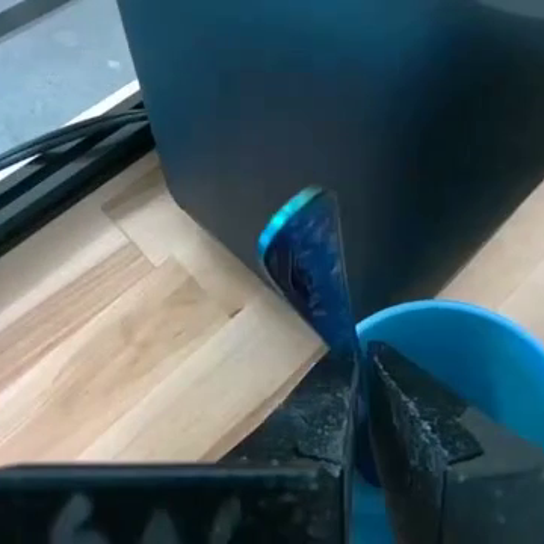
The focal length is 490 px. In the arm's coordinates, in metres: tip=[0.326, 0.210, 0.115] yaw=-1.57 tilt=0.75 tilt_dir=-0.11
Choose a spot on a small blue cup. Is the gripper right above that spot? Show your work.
Small blue cup: at (494, 370)
Going straight down, the gripper lands at: (315, 422)
Gap right in the image ≈ 0.046 m
Gap up in the image ≈ 0.006 m
Image right, in the arm's axes = (cos(yaw), sin(yaw)) = (cos(-1.57), sin(-1.57)) = (0.001, -1.000)
Image up, in the arm's axes = (-sin(yaw), cos(yaw)) = (1.000, 0.001)
Move = gap right · image right + gap up · image up = 0.046 · (0.001, -1.000) + 0.006 · (1.000, 0.001) = (0.006, -0.046) m
Goal = tip + move = (0.326, 0.210) + (0.006, -0.046) = (0.332, 0.164) m
Length of the move = √(0.006² + (-0.046)²) = 0.046 m
Lined up (within 0.02 m)? 0.046 ≥ 0.02, so no
